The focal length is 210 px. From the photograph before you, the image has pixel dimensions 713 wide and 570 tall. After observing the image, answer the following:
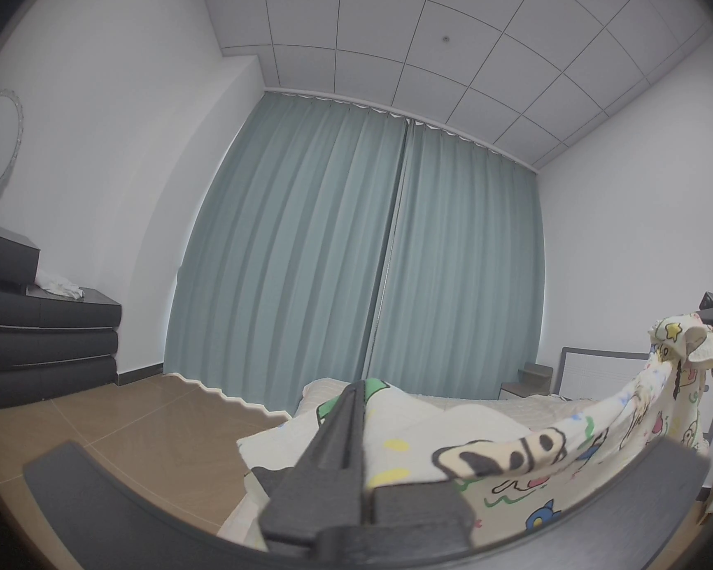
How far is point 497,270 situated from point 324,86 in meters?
2.50

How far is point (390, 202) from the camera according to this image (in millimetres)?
1678

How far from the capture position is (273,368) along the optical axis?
148.6cm

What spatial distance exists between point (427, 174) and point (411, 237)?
0.68m

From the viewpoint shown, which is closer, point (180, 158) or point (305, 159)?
point (180, 158)

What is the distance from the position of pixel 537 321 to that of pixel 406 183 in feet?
6.08

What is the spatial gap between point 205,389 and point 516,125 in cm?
373.0

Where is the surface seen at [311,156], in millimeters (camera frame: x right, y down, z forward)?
(-406, -1120, 1669)

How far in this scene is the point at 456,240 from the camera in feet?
5.59

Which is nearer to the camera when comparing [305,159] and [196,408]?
[196,408]

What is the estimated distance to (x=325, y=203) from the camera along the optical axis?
5.366ft

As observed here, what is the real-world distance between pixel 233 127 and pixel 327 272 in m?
1.65

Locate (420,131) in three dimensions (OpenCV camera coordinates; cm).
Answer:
(64.9, -157.0, 181.6)

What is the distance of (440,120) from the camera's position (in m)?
1.76

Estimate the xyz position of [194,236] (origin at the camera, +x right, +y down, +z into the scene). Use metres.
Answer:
(-1.355, -0.387, 1.499)

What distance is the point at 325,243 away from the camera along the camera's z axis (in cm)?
161.8

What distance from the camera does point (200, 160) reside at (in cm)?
130.5

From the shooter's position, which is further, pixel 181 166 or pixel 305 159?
pixel 305 159

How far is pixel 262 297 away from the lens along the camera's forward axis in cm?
153.3

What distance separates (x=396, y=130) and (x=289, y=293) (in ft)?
6.04

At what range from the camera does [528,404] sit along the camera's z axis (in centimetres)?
115.0
